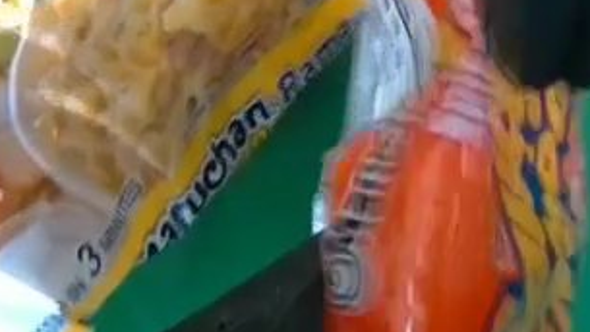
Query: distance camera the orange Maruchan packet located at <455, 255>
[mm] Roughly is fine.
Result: 78 millimeters
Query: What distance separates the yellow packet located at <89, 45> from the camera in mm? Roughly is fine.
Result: 121 millimeters
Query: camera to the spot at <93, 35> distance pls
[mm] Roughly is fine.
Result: 122 millimeters
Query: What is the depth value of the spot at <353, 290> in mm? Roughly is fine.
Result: 80 millimeters
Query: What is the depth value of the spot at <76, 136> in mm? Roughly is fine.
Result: 121 millimeters
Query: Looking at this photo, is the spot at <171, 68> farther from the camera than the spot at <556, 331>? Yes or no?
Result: yes
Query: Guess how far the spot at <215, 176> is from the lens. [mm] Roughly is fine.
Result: 150 millimeters
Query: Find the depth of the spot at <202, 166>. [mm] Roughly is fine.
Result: 144 millimeters
